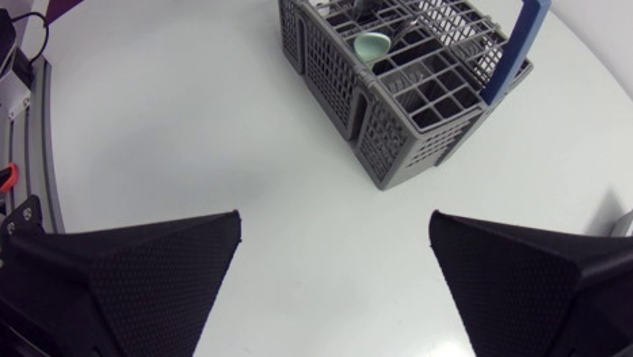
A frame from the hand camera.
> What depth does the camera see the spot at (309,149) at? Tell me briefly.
Relative to the camera, the spot at (309,149) sits at a depth of 308 mm.
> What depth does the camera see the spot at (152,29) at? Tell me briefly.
Relative to the camera, the spot at (152,29) sits at a depth of 377 mm.
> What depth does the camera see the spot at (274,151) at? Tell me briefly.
Relative to the camera, the spot at (274,151) sits at a depth of 308 mm.
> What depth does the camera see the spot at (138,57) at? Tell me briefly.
Relative to the camera, the spot at (138,57) sits at a depth of 356 mm.
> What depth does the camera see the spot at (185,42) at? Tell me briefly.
Relative to the camera, the spot at (185,42) sits at a depth of 363 mm.
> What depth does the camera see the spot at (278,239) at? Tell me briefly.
Relative to the camera, the spot at (278,239) sits at a depth of 277 mm.
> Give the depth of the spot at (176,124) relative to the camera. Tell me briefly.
The spot at (176,124) sits 318 mm from the camera.
